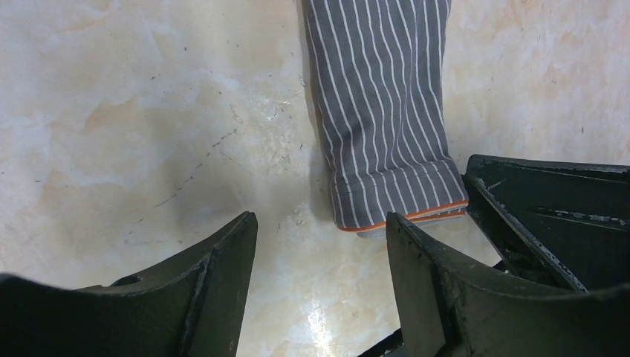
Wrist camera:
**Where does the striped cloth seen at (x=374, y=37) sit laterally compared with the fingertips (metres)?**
From here, 0.027 metres right.

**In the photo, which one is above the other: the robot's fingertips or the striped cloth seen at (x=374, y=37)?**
The striped cloth seen at (x=374, y=37) appears above the robot's fingertips in the photo.

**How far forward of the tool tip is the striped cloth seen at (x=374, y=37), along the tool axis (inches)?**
Approximately 3.0 inches.

